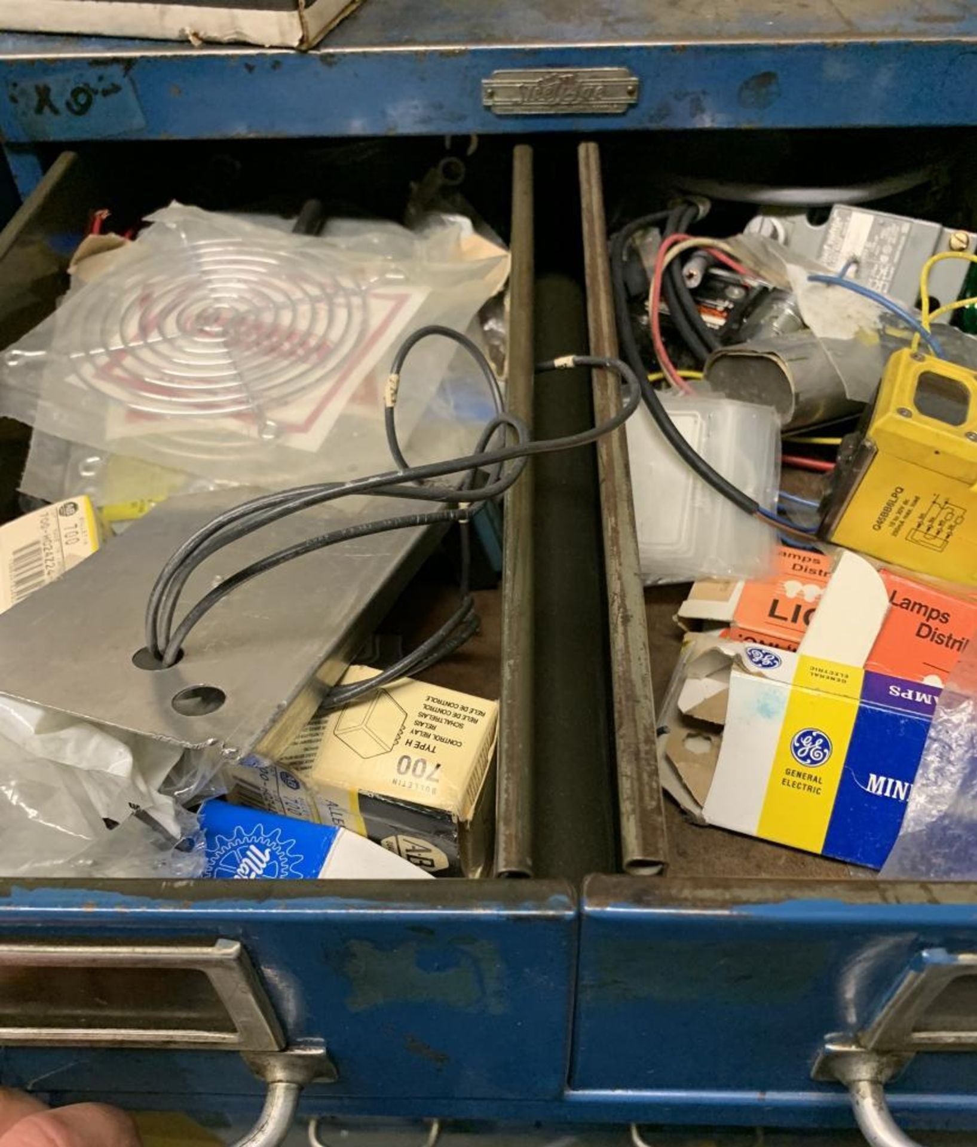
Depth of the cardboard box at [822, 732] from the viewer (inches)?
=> The camera is separated from the cardboard box at [822, 732] by 18.8 in.
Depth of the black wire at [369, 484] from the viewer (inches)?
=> The camera is separated from the black wire at [369, 484] by 16.8 in.
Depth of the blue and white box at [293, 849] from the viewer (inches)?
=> The camera is separated from the blue and white box at [293, 849] by 16.2 in.
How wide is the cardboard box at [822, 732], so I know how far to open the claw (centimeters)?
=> The width of the cardboard box at [822, 732] is 7.5 cm.
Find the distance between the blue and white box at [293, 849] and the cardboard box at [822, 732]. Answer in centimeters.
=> Measured in 3D, the distance from the blue and white box at [293, 849] to the cardboard box at [822, 732] is 20.2 cm.
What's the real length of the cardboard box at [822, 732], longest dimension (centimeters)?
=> A ruler laid along the cardboard box at [822, 732] would read about 11.1 cm.
